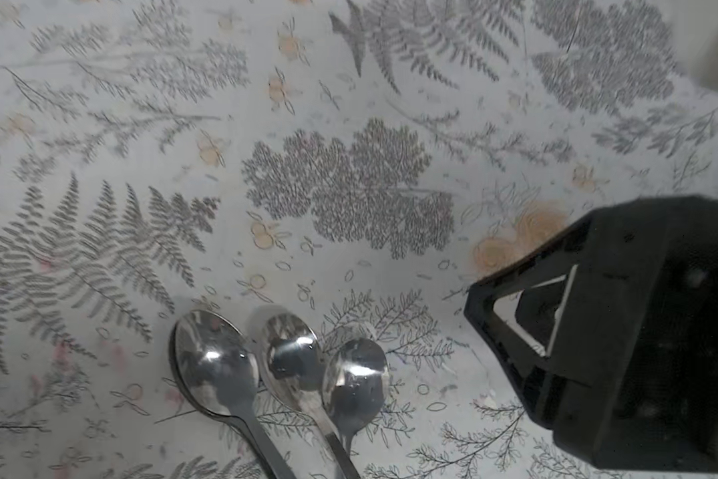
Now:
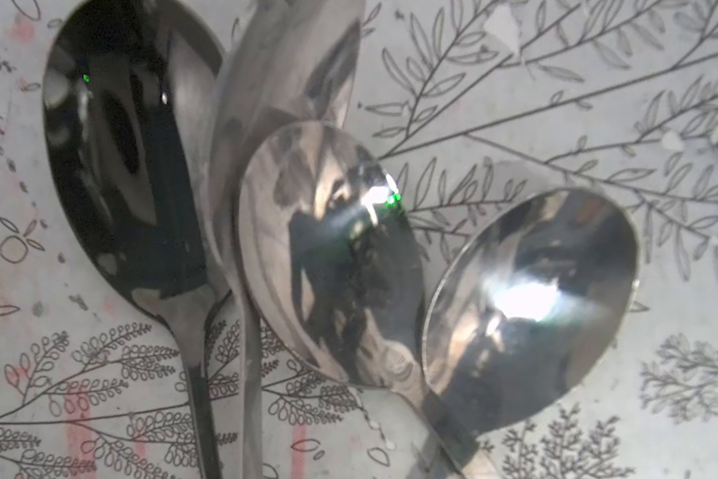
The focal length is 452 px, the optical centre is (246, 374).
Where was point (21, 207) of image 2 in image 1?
[95, 414]
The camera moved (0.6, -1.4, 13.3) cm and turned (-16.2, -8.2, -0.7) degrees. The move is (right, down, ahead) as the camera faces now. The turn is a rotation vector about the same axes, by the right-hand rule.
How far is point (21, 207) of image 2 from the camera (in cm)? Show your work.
Same point in image 1: (95, 414)
Lens distortion: small, but non-square pixels can throw off triangulation
Depth by eye ≈ 9.8 cm
